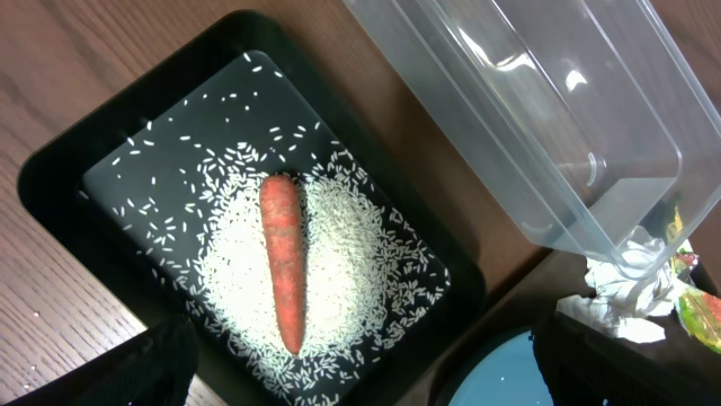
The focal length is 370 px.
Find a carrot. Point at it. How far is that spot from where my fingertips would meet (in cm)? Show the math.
Where the fingertips would meet: at (359, 333), depth ≈ 9.5 cm
Carrot: at (278, 195), depth ≈ 25.3 cm
Ahead = object depth - fingertip depth = 25.3 - 9.5 = 15.8 cm
Right of the fingertips ≈ -5.7 cm
Down from the fingertips ≈ -3.9 cm
Straight-line distance = √(ahead² + right² + down²) = √(15.8² + (-5.7)² + (-3.9)²) = 17.2 cm
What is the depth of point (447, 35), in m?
0.209
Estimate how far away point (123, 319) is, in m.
0.255
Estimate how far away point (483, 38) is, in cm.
31.8
